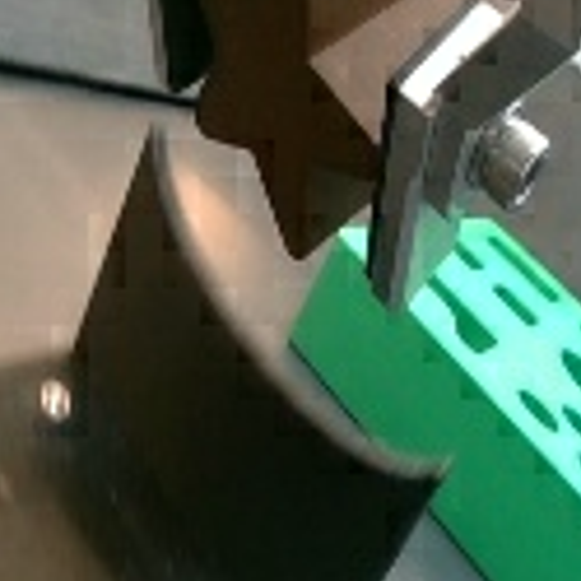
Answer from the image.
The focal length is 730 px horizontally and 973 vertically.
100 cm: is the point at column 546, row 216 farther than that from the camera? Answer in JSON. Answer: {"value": false}
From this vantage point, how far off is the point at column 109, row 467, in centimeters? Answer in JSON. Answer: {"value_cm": 22.3}
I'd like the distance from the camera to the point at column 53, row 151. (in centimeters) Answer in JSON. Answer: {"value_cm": 35.8}
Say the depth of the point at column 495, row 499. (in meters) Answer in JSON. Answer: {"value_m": 0.308}
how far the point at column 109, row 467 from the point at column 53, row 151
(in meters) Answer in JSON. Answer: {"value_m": 0.175}
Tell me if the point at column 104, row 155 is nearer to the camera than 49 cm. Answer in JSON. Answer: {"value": true}
